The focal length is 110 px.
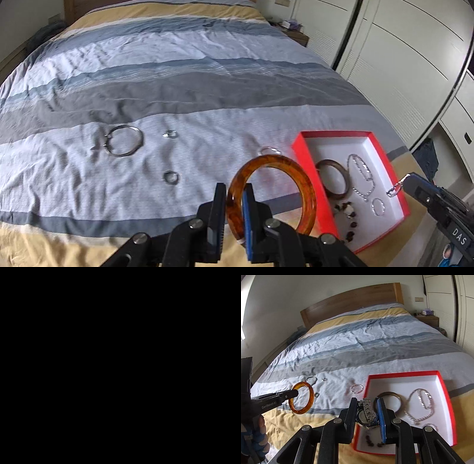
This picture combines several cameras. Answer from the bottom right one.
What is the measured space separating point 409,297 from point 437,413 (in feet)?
6.286

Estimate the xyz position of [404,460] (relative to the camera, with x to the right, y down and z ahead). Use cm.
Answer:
(2.4, 4.9, 3.6)

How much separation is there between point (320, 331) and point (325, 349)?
81.8 cm

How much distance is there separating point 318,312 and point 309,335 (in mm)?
640

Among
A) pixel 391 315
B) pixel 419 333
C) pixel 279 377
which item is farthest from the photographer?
pixel 391 315

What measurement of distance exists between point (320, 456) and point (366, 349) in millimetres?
503

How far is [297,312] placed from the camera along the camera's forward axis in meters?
1.646

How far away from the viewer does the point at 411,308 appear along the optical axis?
1444mm

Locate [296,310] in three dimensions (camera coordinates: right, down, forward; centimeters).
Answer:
(-126.2, -119.5, 162.0)

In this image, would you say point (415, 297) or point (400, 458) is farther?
point (415, 297)

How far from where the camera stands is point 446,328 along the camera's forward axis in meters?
1.012

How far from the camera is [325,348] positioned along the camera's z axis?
2.359 ft

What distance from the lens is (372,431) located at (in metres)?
0.204

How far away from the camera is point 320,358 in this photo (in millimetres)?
587

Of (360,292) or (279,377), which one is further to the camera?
(360,292)

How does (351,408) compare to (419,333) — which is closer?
(351,408)

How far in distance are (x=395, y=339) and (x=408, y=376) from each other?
33.5cm

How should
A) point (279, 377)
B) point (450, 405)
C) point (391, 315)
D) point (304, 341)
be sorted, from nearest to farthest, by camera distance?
point (450, 405) < point (279, 377) < point (391, 315) < point (304, 341)

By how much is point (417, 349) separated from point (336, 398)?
37.8 cm

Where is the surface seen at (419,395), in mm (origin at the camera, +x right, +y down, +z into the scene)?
(161, 66, 234)

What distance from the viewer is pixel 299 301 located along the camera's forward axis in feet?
4.967

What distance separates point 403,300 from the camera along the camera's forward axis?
1393 mm

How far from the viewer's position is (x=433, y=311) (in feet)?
3.922
